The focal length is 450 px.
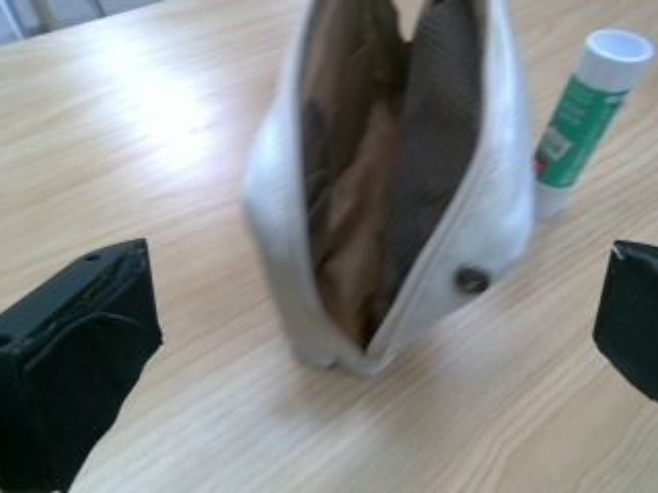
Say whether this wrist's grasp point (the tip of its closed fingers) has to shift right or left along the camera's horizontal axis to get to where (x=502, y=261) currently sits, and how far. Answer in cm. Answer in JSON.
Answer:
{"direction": "right", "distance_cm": 4.0}

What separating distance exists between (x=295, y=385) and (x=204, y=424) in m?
0.040

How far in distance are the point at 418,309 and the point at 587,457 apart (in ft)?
0.337

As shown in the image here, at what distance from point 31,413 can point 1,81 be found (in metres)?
0.383

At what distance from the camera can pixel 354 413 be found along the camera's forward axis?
18.4 cm

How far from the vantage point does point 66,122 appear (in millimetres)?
304

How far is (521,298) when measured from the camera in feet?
0.717

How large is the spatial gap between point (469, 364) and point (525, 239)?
0.287 feet

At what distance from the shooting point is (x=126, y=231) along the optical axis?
9.62 inches

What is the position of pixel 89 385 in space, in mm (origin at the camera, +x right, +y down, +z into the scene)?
(-34, 20, 63)

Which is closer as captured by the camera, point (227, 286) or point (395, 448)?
point (395, 448)

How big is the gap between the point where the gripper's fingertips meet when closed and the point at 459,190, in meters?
0.036

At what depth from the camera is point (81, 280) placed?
0.217ft

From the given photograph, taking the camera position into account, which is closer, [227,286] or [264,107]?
[227,286]

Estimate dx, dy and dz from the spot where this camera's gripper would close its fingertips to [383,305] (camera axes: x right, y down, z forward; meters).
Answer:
(0.009, 0.019, 0.046)

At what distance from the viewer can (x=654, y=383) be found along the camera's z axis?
71 mm

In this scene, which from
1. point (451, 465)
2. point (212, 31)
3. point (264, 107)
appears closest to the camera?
point (451, 465)

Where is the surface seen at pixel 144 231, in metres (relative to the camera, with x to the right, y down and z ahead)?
(-0.101, -0.008, 0.244)

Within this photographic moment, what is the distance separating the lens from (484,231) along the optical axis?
0.126 m

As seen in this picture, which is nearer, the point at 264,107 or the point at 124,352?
the point at 124,352

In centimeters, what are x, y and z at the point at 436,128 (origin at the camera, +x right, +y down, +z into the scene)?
(3.6, -4.0, 15.0)

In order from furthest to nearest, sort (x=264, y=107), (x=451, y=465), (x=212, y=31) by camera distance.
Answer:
1. (x=212, y=31)
2. (x=264, y=107)
3. (x=451, y=465)

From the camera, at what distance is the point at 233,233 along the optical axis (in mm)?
243

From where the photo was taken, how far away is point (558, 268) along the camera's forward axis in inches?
9.06

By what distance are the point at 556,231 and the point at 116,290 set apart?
0.238m

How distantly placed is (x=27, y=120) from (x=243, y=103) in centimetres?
14.8

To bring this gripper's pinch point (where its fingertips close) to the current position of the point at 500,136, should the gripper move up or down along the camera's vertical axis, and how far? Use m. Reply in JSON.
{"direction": "up", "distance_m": 0.032}
